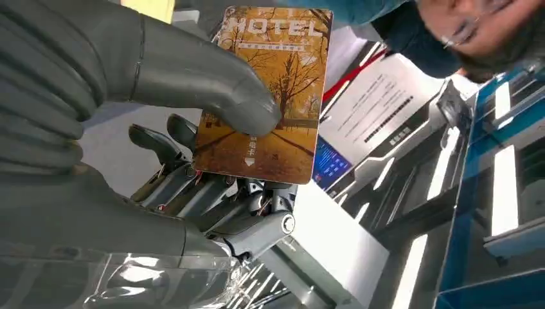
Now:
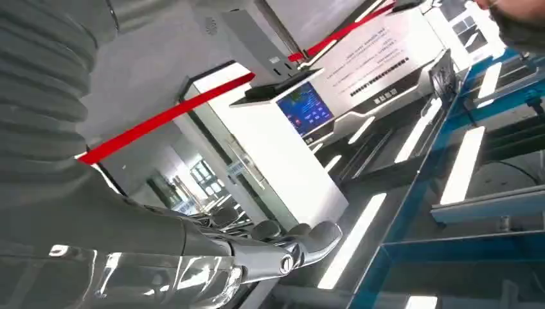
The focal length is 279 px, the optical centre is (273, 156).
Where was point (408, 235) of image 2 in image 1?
[466, 278]
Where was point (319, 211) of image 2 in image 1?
[358, 266]
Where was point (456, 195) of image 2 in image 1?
[507, 223]
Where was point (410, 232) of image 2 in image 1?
[467, 275]
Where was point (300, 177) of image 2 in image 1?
[331, 233]
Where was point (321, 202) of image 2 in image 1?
[358, 254]
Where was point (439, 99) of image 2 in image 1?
[455, 128]
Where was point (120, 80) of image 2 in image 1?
[141, 164]
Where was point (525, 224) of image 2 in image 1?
out of view
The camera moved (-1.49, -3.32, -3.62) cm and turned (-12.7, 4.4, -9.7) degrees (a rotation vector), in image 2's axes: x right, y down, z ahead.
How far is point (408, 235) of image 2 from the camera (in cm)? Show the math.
Match in image 1: (466, 278)
Lens distortion: small
Corrected for the turn = (466, 278) rotated by (12.7, -4.4, 9.7) degrees = (408, 231)
Disparity in y = 231 - 235 = -4 px, too small to triangulate
Depth by eye ≈ 258.2 cm
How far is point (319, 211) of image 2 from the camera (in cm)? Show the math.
Match in image 1: (358, 266)
Lens distortion: small
Corrected for the turn = (358, 266) rotated by (12.7, -4.4, 9.7) degrees = (318, 208)
Disparity in y = 208 - 211 = -3 px, too small to triangulate
Depth by eye ≈ 372.1 cm
